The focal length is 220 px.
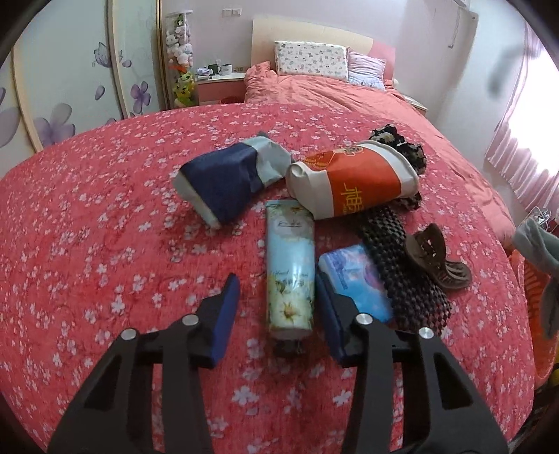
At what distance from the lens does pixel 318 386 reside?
93 millimetres

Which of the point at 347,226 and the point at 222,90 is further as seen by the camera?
the point at 222,90

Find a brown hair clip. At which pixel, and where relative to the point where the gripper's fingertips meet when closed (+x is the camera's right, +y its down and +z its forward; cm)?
(436, 258), offset (9.8, -1.6, -2.5)

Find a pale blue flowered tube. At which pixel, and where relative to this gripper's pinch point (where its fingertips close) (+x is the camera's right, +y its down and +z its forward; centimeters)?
(289,269), offset (0.7, -1.2, -1.2)

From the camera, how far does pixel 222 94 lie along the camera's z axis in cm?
151.6

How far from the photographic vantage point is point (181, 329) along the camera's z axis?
69 mm

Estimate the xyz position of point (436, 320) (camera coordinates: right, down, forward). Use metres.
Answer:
(0.097, 0.056, 0.096)

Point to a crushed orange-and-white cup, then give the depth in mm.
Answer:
(353, 182), 132 mm

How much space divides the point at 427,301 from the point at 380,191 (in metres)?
0.080

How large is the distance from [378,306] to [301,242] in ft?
0.199

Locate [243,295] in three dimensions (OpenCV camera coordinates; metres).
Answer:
(-0.021, 0.040, 0.125)

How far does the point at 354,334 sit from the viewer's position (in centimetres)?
7.2

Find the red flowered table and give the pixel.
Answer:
[87, 244]

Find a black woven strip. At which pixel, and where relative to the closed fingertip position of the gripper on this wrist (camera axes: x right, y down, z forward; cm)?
[401, 275], offset (7.3, -0.7, -2.0)

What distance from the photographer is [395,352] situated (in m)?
0.062

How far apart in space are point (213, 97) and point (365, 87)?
133.9cm

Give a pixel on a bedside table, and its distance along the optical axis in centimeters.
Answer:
(219, 87), 146.2 centimeters

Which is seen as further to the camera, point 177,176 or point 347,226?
point 347,226

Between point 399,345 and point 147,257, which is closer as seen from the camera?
point 399,345

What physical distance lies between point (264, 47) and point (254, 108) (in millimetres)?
1796

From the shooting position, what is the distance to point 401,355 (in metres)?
0.062

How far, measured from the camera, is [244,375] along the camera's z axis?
0.095 meters

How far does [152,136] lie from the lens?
24.0cm
